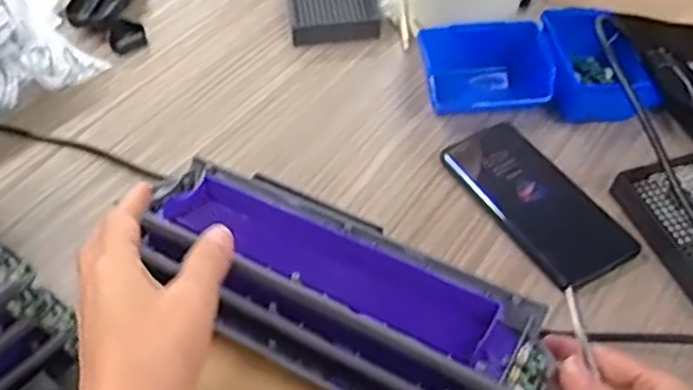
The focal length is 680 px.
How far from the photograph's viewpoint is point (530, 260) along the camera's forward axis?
0.523 meters

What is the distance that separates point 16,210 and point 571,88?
0.489 m

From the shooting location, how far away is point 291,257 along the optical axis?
1.547 feet

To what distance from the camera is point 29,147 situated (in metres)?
0.604

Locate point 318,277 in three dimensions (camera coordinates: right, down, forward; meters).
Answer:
(-0.020, 0.057, 0.467)

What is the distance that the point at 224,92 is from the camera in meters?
0.648

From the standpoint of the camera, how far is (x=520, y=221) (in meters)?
0.541

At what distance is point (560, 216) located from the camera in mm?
537

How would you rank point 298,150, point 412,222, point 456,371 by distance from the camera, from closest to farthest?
1. point 456,371
2. point 412,222
3. point 298,150

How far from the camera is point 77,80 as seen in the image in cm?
65.6

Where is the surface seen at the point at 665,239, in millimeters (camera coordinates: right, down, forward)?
(238, 34, 526)

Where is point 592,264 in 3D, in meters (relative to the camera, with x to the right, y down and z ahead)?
(0.182, 0.052, 0.516)

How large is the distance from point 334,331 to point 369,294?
48mm

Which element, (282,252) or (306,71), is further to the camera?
(306,71)

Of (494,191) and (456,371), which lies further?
(494,191)

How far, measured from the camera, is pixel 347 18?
27.78 inches

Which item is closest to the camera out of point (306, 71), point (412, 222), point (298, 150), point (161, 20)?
point (412, 222)

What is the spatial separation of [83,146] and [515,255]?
0.381m

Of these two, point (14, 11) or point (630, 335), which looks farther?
point (14, 11)

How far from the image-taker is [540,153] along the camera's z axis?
0.593m

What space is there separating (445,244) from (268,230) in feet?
0.480

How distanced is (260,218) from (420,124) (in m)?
0.211

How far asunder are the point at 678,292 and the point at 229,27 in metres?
0.489
